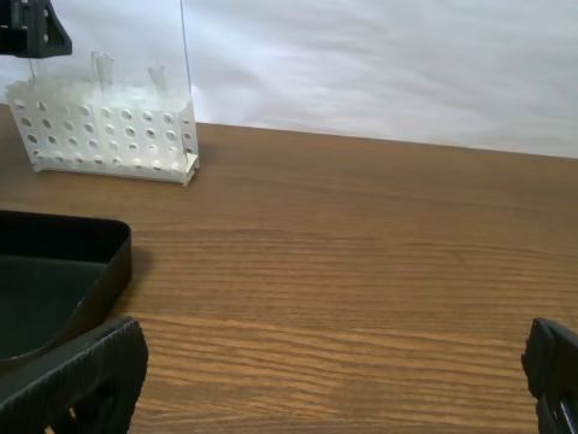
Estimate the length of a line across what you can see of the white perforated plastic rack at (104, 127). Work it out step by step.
Actual span ≈ 18.6 cm
Edges: (11, 107), (194, 123)
Apparent span = √((194 − 11)² + (123 − 107)²) = 184 px
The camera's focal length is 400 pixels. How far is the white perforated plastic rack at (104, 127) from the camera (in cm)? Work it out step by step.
Depth = focal length × actual span / apparent span = 400 × 18.6 / 184 = 40.4 cm
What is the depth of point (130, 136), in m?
0.429
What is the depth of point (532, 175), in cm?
58.1
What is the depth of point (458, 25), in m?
0.535
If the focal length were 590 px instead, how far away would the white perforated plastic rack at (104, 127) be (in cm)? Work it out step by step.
Depth = focal length × actual span / apparent span = 590 × 18.6 / 184 = 59.6 cm
